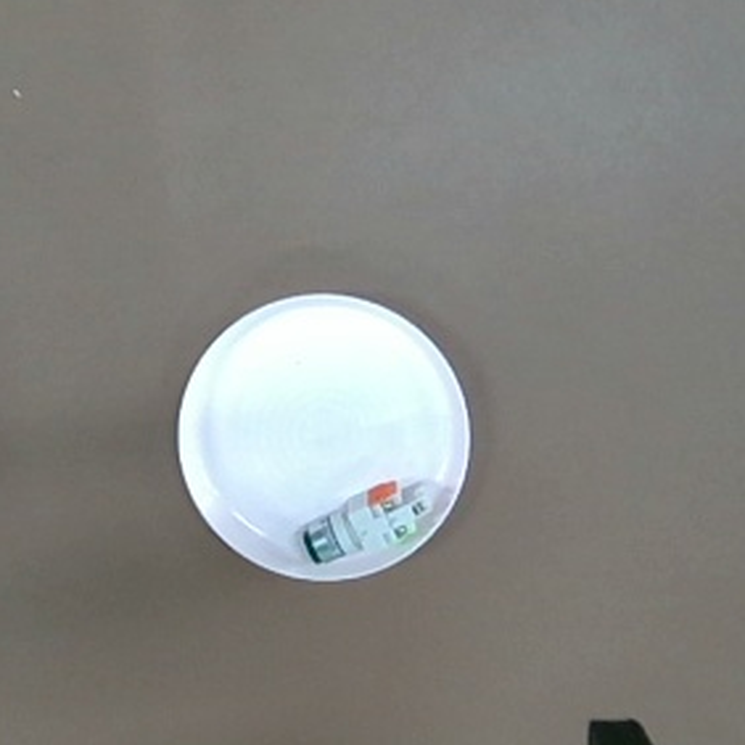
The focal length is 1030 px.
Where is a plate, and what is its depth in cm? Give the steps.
Location: (323, 400)
Opposite edges: (178, 437), (468, 437)
Apparent size = 468 - 178 = 290 px
Actual size: about 18.5 cm
Distance = focal length * actual size / apparent size = 1030 * 18.5 / 290 = 65.7 cm
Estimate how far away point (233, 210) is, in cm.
64.9
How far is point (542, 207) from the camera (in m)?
0.642
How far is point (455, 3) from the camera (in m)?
0.628
